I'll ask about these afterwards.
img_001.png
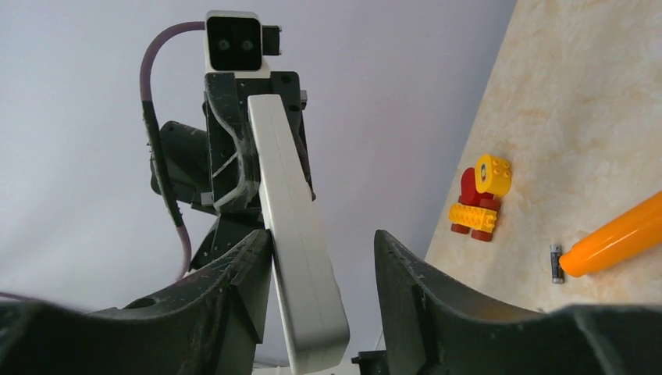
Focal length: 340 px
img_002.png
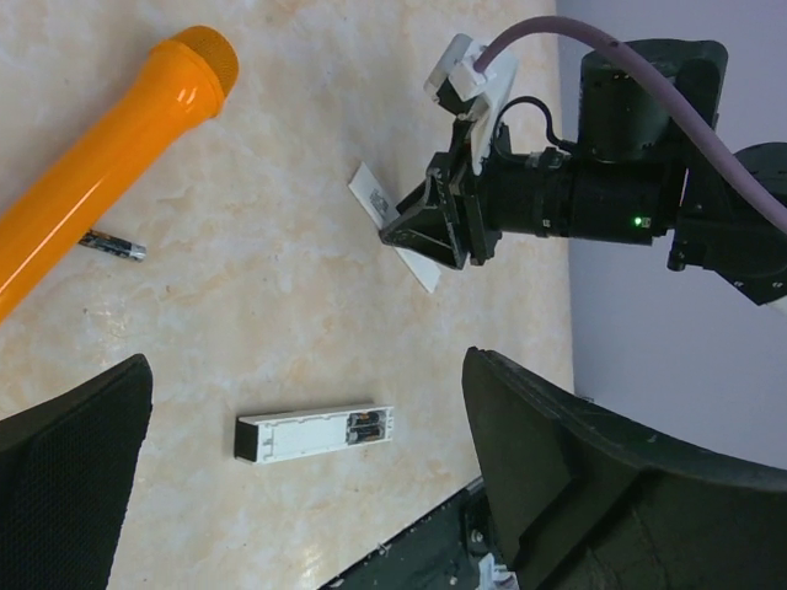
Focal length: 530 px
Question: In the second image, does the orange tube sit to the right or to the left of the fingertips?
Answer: left

